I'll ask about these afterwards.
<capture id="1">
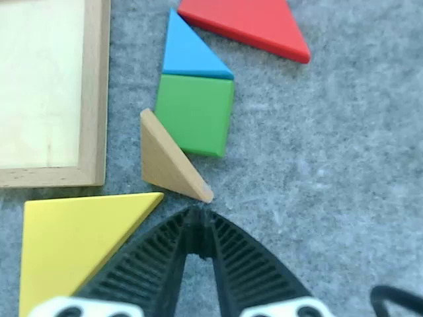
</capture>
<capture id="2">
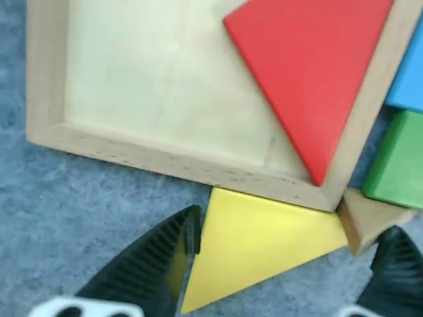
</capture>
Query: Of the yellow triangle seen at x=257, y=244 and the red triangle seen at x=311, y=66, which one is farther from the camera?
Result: The yellow triangle.
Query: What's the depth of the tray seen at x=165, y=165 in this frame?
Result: 11.1 cm.
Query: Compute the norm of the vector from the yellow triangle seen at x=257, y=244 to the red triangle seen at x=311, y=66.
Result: 7.0 cm.
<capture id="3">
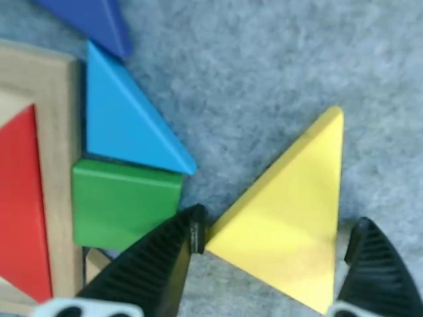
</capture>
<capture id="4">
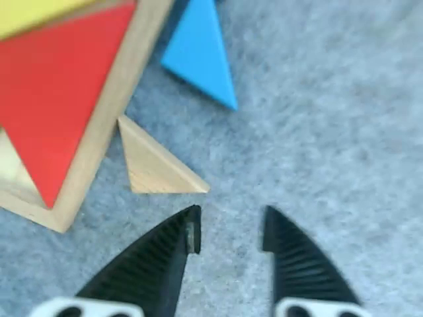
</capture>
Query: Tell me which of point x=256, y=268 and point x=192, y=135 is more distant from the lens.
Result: Point x=256, y=268.
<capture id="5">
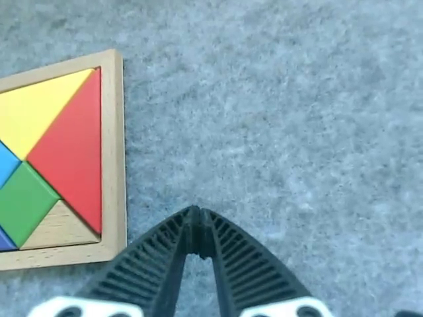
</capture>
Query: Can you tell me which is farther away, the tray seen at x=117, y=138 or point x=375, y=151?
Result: The tray seen at x=117, y=138.
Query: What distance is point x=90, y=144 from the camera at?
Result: 16.4 cm.
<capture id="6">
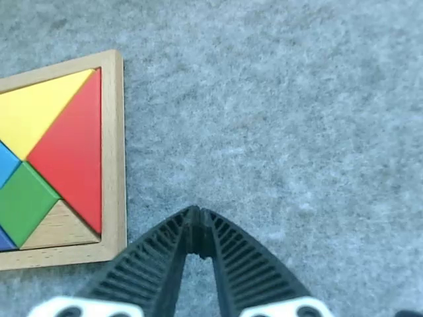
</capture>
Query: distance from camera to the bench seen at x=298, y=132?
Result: 14.8 cm.
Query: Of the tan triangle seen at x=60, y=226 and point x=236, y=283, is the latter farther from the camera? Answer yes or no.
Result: No.
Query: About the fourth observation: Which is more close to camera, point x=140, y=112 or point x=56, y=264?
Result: Point x=140, y=112.
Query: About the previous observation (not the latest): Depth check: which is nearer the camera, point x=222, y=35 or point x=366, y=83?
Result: Point x=366, y=83.
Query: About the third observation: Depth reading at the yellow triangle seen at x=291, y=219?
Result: 10.4 cm.
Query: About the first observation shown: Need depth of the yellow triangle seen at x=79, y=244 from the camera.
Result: 13.4 cm.
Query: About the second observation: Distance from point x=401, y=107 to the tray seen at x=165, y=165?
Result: 8.5 cm.
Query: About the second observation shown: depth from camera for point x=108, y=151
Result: 11.0 cm.
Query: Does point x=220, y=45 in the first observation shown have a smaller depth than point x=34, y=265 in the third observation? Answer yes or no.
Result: No.
